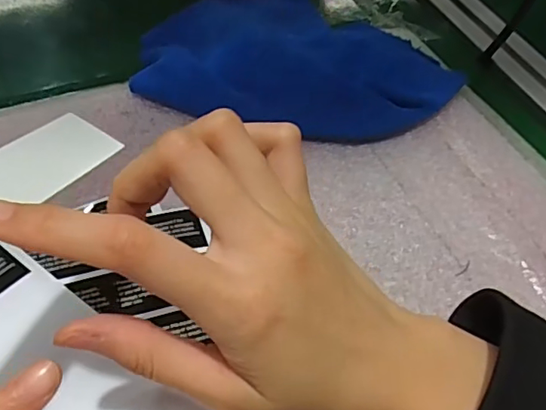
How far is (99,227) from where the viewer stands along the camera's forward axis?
0.139m

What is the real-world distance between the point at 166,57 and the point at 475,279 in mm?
222

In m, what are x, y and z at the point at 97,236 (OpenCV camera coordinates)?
(-0.045, 0.008, 0.138)

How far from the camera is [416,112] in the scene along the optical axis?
1.082ft

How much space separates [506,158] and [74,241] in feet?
0.878

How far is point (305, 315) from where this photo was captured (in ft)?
0.533

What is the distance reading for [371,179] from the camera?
310 millimetres

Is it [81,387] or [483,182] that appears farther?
[483,182]

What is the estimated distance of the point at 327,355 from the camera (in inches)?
6.59

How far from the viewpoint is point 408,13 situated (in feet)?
1.418

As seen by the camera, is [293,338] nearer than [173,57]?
Yes

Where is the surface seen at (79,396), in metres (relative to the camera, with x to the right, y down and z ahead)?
(-0.077, 0.076, 0.214)

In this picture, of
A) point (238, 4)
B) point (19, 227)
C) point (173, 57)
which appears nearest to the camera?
point (19, 227)

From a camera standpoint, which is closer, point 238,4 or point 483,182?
point 483,182

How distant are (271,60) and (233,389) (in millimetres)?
219

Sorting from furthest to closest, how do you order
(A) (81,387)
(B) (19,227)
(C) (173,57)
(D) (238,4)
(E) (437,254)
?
1. (D) (238,4)
2. (C) (173,57)
3. (E) (437,254)
4. (A) (81,387)
5. (B) (19,227)

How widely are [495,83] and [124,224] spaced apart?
0.334 m

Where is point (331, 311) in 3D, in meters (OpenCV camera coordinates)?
(0.018, 0.034, 0.172)

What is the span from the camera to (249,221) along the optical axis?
6.28 inches

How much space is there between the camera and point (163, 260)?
0.467 ft

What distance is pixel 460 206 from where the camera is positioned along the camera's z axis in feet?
0.989

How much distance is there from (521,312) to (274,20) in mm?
245
